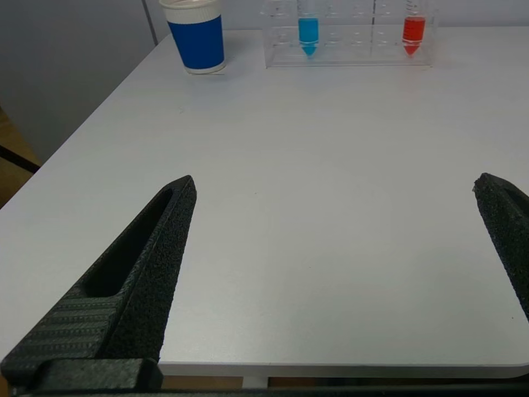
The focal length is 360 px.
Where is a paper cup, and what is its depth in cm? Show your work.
Location: (194, 17)
Endpoints: (173, 37), (222, 33)
Span in the image = √((222 - 173)² + (37 - 33)²) = 49 px
True span ≈ 6.6 cm
Distance = focal length · true span / span in the image = 360 · 6.6 / 49 = 48.5 cm
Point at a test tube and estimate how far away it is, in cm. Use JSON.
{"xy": [308, 33], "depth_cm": 50.9}
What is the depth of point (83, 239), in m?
0.292
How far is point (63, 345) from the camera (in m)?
0.063
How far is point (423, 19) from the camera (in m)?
0.476
